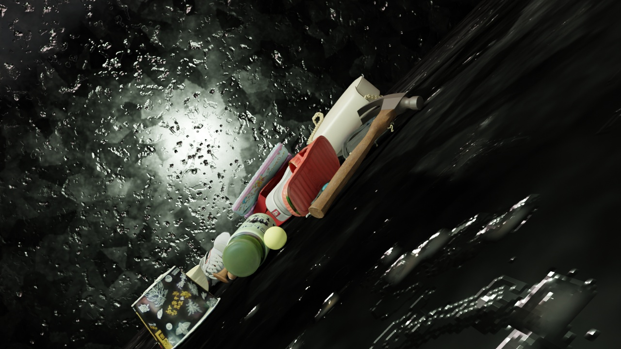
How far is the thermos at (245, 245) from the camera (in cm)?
85.6
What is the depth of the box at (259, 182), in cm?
118.8
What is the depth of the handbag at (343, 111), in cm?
113.8
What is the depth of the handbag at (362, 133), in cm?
89.4
